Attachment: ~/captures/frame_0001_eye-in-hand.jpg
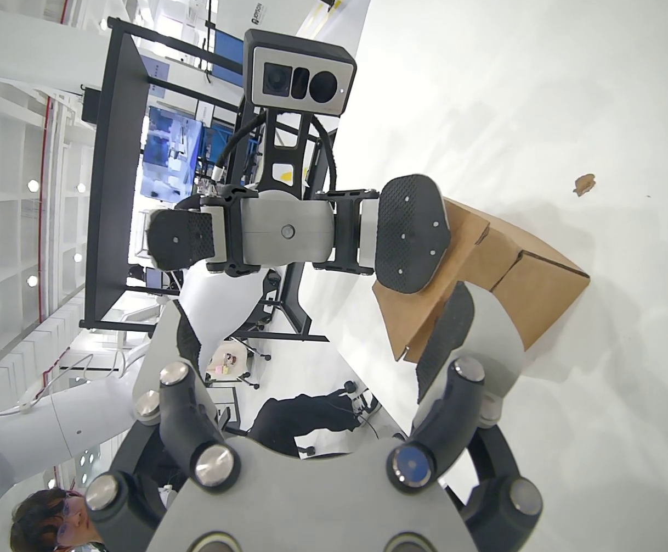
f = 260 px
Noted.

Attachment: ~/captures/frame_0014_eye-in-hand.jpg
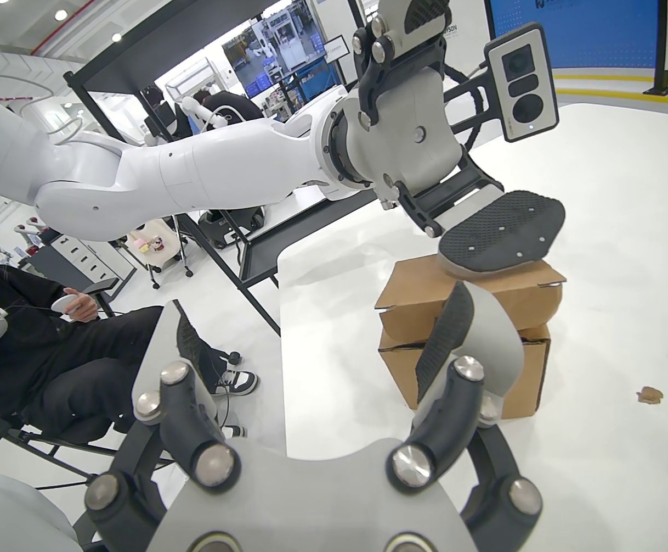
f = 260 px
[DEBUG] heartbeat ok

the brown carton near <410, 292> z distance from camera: 148mm.
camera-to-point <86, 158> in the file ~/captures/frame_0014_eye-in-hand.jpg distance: 265mm.
